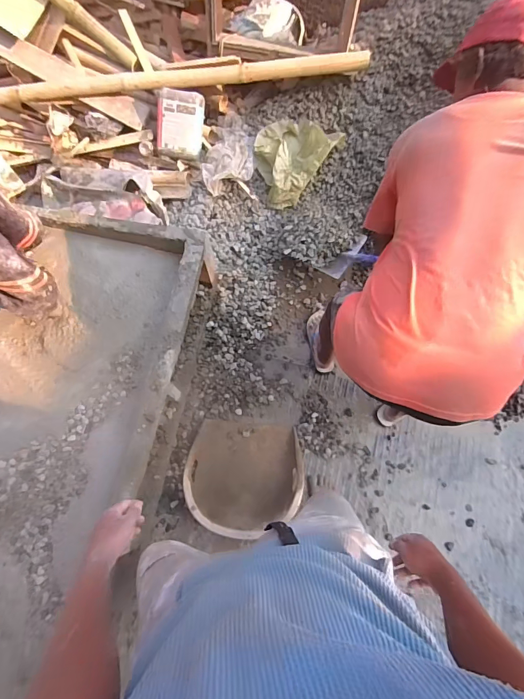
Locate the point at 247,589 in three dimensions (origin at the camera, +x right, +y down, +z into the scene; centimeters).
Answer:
(-1.6, 26.6, 41.6)

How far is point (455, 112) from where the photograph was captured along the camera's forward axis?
2.371 ft

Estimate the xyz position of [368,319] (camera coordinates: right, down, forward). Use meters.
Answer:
(0.215, -0.060, 0.755)

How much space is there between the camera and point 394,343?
28.36 inches

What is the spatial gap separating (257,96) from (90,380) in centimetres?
141.0

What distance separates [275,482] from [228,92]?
1.632 metres

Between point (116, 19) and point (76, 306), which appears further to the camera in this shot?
point (116, 19)

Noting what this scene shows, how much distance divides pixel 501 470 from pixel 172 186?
1744 mm

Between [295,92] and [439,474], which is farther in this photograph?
[295,92]

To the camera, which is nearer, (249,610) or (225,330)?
(249,610)

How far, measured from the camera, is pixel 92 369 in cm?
122.9

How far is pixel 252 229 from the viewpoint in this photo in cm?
169.0

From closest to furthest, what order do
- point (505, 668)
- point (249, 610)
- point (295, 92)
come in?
point (249, 610), point (505, 668), point (295, 92)

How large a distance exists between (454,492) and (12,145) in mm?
2350

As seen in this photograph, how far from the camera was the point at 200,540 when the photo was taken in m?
1.337

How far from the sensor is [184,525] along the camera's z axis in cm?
133.4

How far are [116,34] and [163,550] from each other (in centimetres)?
185.4

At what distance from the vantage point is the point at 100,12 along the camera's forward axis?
151.4 centimetres

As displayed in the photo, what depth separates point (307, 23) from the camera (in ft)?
5.234

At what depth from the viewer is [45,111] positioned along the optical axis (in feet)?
5.423

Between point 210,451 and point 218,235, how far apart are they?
2.987 feet

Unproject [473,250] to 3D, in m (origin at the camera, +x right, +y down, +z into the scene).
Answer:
(0.375, -0.176, 0.668)

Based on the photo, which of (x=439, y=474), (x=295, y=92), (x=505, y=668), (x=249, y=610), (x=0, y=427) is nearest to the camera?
(x=249, y=610)
